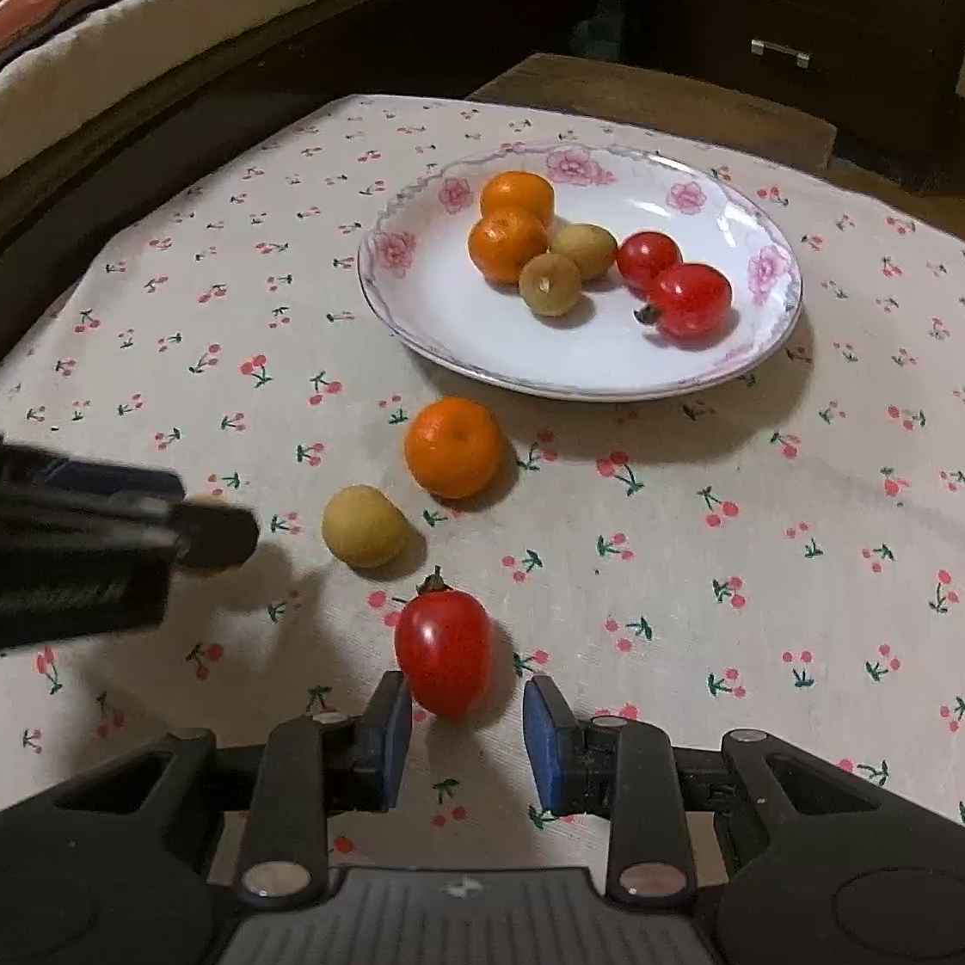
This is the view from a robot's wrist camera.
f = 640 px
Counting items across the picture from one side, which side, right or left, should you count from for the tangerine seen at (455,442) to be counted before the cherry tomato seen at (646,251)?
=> Left
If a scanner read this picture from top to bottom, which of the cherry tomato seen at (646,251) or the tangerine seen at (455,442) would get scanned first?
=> The cherry tomato
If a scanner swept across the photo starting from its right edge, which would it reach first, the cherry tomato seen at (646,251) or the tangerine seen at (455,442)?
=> The cherry tomato
